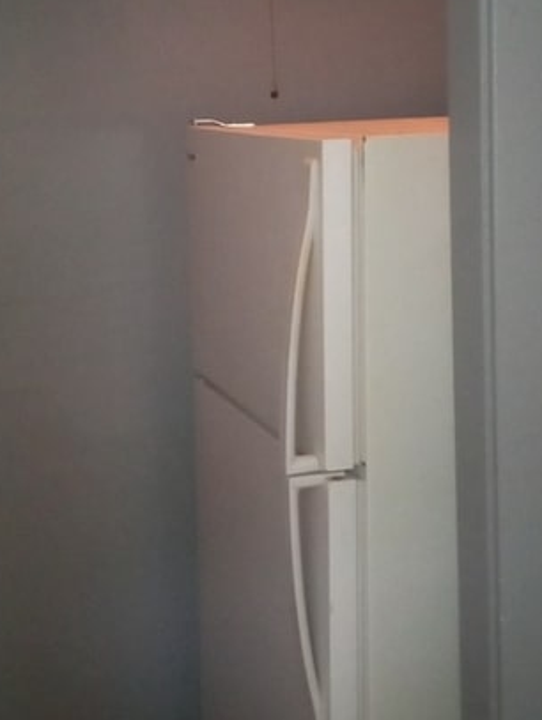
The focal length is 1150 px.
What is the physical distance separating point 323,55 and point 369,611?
50.3 inches

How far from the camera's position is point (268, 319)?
190cm

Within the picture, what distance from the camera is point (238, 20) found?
7.99 feet

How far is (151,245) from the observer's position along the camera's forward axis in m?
2.45

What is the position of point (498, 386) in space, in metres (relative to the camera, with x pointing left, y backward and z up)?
(-0.30, -1.58, -0.03)

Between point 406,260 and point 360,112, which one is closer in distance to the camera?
point 406,260

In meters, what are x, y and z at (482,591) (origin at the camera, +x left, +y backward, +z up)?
(-0.29, -1.66, -0.32)

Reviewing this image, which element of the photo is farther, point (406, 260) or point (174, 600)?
point (174, 600)

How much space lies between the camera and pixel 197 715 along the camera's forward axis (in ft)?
8.88

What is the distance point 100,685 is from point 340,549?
1059 mm

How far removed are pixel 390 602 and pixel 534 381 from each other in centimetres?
43

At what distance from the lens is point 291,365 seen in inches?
71.2

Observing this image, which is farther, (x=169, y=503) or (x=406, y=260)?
(x=169, y=503)

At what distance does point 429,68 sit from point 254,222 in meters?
0.92

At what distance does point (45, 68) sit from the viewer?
230 centimetres

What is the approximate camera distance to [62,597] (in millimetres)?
2536

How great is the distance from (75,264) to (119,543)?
2.07 feet

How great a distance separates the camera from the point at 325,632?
1818 millimetres

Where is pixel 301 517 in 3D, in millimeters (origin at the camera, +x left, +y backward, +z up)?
(-48, -1884, -253)

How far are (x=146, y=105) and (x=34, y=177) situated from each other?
28 centimetres

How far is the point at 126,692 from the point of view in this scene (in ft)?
8.64
